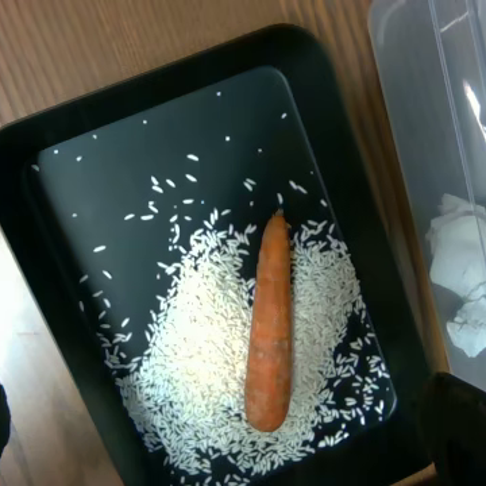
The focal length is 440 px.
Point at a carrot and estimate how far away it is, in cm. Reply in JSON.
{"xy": [270, 346], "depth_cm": 25.5}
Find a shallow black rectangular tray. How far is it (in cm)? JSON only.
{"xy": [270, 69], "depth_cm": 26.1}
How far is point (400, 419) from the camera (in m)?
0.30
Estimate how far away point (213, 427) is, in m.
0.28
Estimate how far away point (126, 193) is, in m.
0.26
